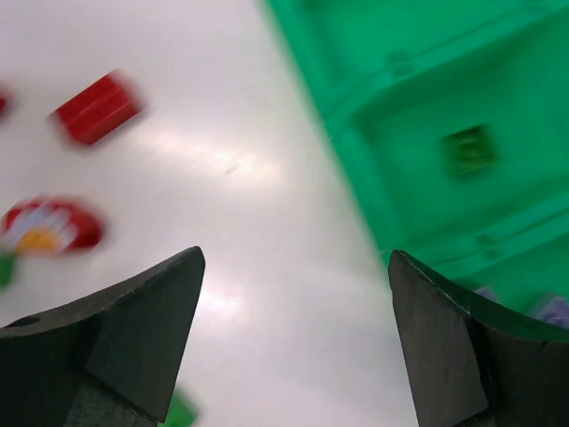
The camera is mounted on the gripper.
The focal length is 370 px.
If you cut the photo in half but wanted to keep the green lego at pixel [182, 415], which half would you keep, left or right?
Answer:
Left
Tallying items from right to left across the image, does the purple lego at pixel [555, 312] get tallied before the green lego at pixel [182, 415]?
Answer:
Yes
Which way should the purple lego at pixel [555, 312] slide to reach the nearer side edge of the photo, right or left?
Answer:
Right
